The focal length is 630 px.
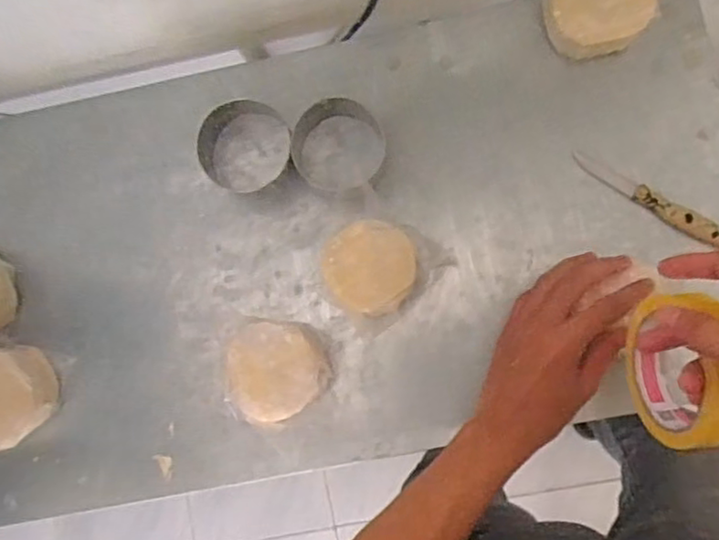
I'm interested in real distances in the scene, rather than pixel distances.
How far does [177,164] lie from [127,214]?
72 millimetres

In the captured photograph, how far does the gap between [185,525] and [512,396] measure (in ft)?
3.746

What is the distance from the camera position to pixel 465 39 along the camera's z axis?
1.917 ft

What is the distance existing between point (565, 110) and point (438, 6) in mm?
150

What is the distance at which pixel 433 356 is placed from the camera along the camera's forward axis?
570mm

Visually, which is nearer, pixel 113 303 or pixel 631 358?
pixel 631 358

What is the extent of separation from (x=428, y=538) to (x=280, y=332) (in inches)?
8.21

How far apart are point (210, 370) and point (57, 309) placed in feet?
0.547

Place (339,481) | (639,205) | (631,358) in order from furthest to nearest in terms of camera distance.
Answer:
(339,481)
(639,205)
(631,358)

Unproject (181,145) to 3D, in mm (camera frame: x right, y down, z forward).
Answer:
(-171, -119, 604)

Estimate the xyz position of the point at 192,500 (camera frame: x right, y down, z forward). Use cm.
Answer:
(-36.5, 50.2, 137.8)

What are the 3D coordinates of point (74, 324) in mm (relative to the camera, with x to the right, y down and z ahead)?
(-278, 53, 615)

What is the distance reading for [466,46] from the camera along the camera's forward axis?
0.584m

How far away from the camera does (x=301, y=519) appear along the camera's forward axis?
138.6 centimetres

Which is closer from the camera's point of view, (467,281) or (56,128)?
(467,281)

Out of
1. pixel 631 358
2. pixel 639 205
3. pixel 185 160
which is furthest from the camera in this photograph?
pixel 185 160

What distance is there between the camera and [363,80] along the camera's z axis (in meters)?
0.595

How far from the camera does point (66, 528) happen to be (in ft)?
4.430

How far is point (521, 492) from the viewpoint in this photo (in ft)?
4.023

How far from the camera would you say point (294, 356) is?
1.739 ft

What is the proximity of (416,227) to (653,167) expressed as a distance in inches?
8.45

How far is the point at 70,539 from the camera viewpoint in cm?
134.9
